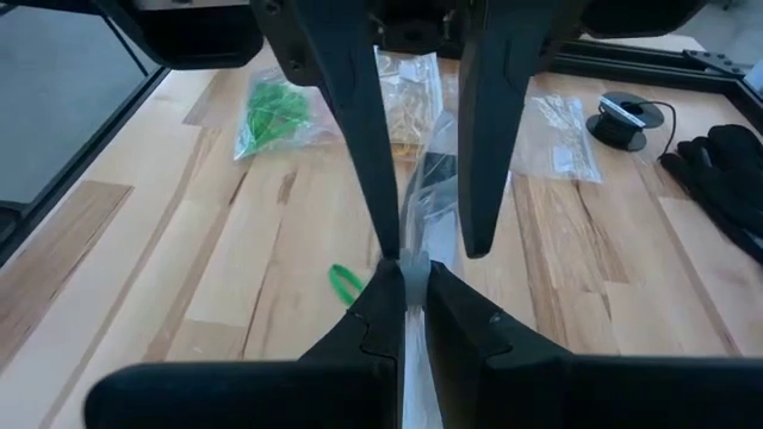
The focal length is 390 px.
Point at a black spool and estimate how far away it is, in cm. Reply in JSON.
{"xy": [615, 129], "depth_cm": 42.5}
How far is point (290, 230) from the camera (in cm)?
31.7
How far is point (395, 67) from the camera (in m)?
0.451
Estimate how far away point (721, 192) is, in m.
0.370
